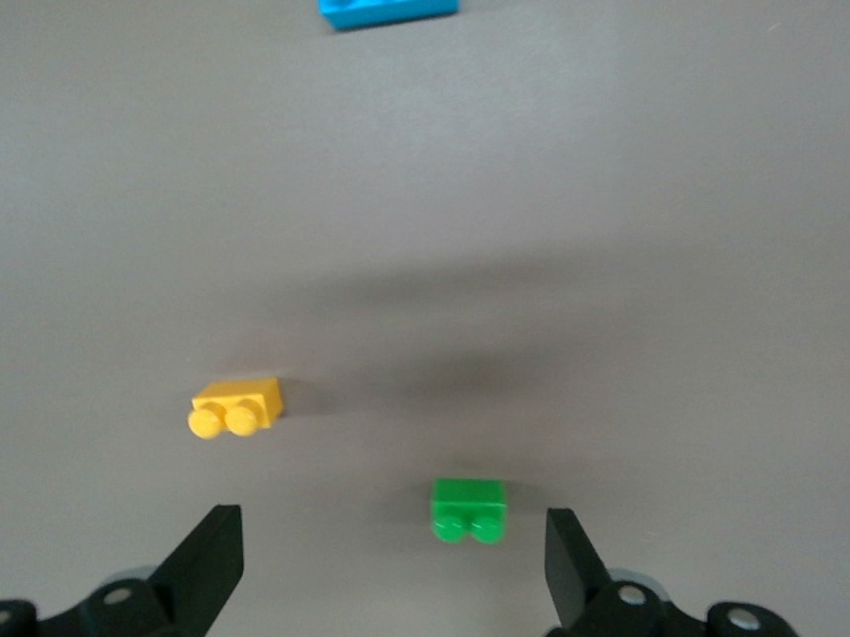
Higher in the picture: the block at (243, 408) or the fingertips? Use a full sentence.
The block at (243, 408) is higher in the picture.
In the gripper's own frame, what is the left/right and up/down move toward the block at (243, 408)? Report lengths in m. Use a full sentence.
The sideways and vertical offset from the gripper's axis to the block at (243, 408) is 0.139 m to the left and 0.027 m down.
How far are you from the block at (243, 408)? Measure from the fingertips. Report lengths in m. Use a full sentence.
From the fingertips, the distance to the block at (243, 408) comes to 0.285 m.
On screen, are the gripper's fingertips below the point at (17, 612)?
No.
